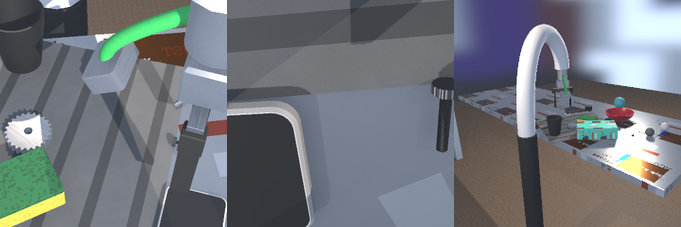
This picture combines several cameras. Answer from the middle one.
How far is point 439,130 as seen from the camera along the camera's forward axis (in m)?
0.148

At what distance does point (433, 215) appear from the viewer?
0.182m

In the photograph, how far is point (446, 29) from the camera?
0.439 ft

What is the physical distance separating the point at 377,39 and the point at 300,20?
29mm

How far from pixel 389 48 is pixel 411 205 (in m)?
0.082

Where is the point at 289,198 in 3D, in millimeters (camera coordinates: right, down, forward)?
(-22, 38, 168)

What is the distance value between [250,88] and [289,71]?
18 mm

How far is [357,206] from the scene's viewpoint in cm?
18.1

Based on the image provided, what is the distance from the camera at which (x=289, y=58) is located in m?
0.143

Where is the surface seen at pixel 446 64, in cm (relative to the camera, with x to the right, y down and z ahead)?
(4.1, -1.9, 14.1)

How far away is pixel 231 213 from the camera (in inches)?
6.83

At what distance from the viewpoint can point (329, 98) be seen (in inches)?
5.96

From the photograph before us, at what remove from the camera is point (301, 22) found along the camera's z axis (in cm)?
13.5

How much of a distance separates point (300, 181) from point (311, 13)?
0.071 metres

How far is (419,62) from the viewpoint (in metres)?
0.141

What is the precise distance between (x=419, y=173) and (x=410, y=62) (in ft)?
0.184

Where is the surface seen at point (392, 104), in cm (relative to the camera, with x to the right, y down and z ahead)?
(2.1, -0.4, 15.2)
